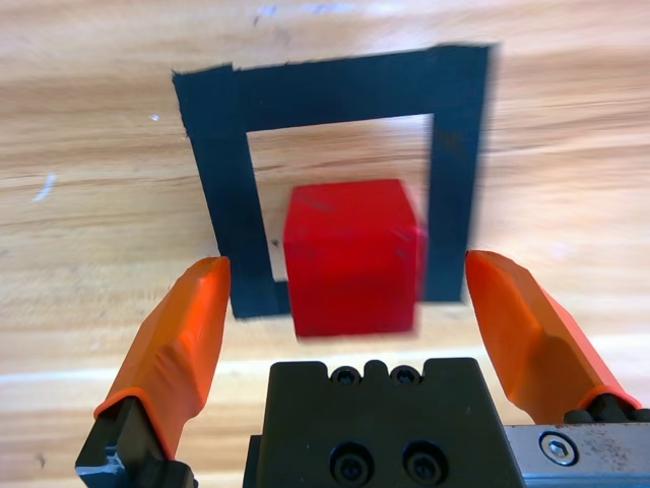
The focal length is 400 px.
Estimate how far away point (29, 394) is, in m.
0.21
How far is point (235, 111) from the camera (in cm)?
13.3
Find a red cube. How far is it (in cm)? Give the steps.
Location: (355, 238)
Opposite edges: (285, 261), (423, 254)
Span in pixels = √((423 - 285)² + (261 - 254)²) = 138 px
Real span ≈ 3.8 cm
Depth = focal length · real span / span in pixels = 400 · 3.8 / 138 = 11.0 cm
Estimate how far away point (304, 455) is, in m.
0.06
